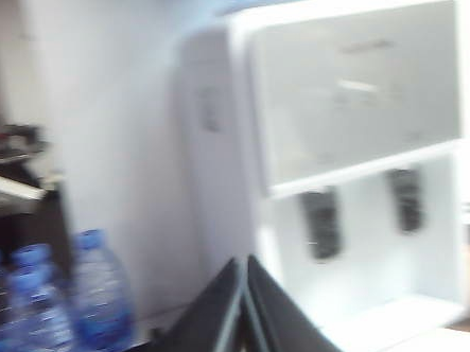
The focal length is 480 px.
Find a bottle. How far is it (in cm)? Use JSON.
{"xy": [103, 311], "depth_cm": 62.4}
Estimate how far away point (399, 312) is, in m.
0.576
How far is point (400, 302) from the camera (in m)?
0.591
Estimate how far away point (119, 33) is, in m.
0.650
